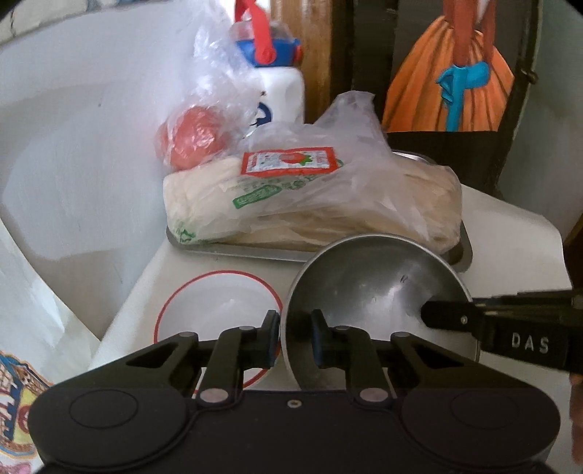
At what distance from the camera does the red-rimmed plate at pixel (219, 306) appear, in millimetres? 198
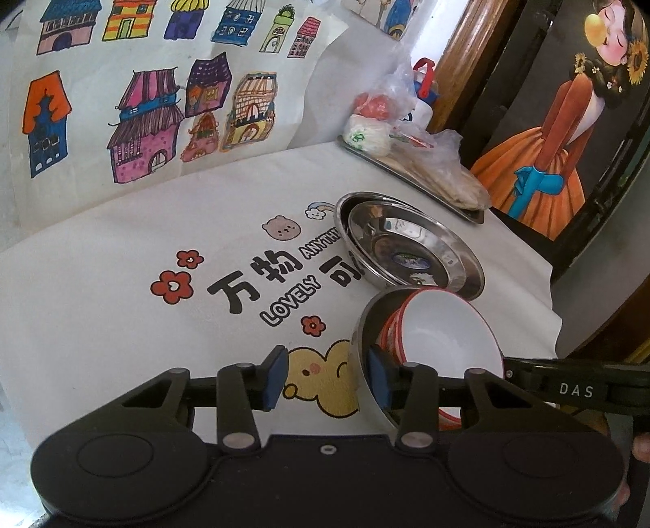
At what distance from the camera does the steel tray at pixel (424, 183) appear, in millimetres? 486
